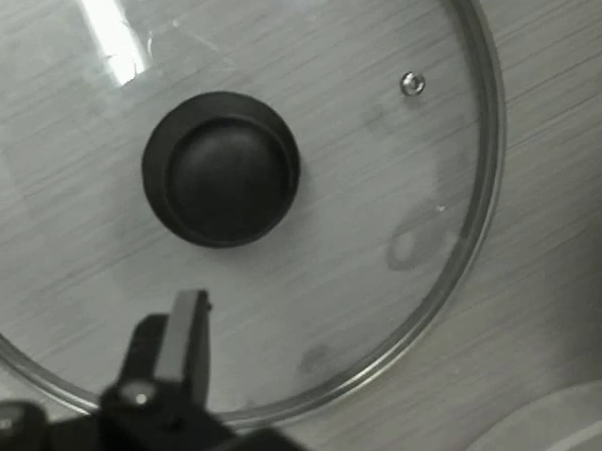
| the surface at (317, 99) range from camera | 317 mm |
| the surface at (521, 131) distance from the surface at (98, 90) | 185 mm |
| camera range to the surface at (470, 409) | 370 mm |
| far object the surface at (255, 198) vs the surface at (521, 131) | the surface at (521, 131) |
| distance between the surface at (470, 409) and the surface at (255, 198) | 184 mm |
| the surface at (498, 204) camera distance | 344 mm |
| farther item, the surface at (98, 90) vs the surface at (201, 306) | the surface at (98, 90) |
